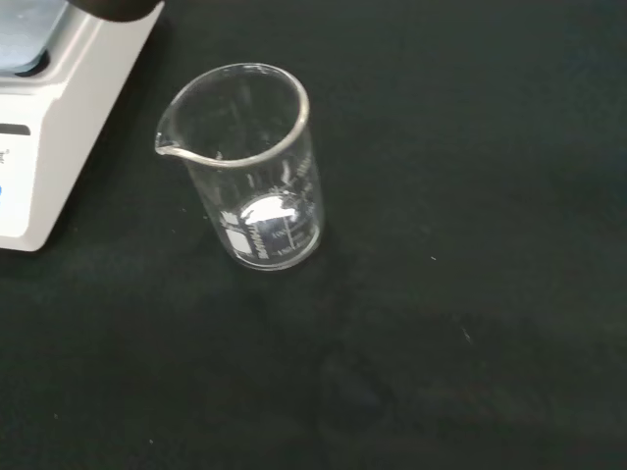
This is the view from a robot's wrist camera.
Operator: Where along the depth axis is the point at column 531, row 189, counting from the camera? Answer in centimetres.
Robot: 35.3
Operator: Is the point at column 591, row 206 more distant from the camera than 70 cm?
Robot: no
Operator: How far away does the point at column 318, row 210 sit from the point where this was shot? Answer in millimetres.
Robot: 332
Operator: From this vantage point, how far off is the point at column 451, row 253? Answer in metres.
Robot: 0.335
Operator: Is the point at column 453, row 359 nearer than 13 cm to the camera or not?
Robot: no
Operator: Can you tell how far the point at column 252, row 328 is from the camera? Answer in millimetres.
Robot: 323
